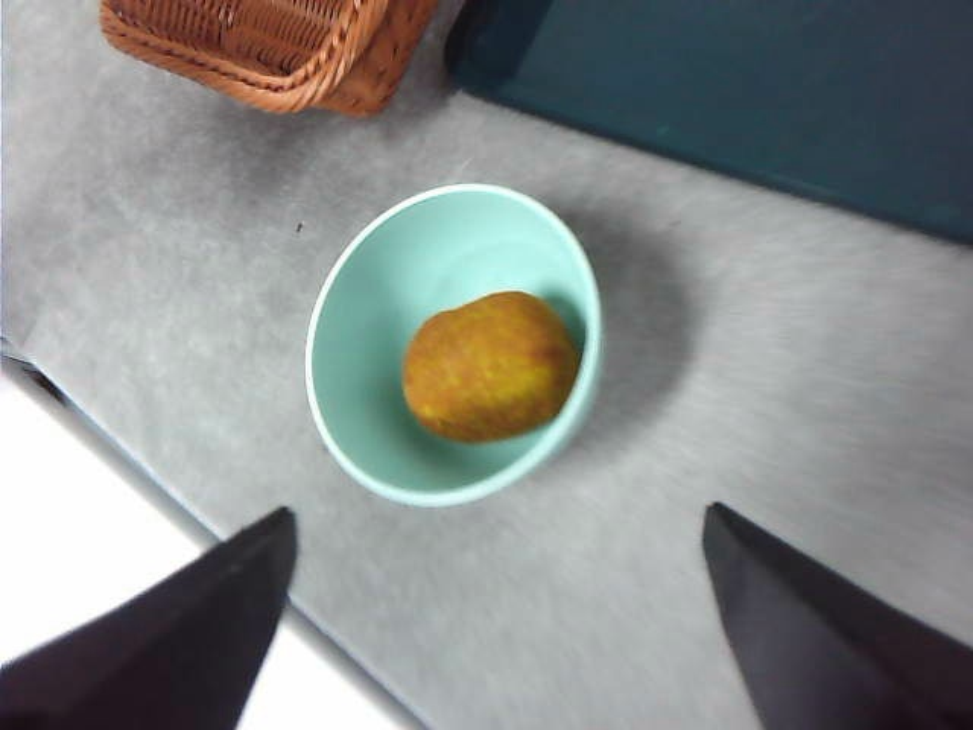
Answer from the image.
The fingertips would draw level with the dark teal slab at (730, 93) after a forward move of 20.1 centimeters.
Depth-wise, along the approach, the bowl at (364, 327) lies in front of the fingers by 18.0 centimeters.
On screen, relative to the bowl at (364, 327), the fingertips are lower.
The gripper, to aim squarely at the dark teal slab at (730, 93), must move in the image up.
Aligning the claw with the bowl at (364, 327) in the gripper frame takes 5.9 centimeters left and 2.2 centimeters down.
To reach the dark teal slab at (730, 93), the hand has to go right.
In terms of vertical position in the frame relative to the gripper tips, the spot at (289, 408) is further up.
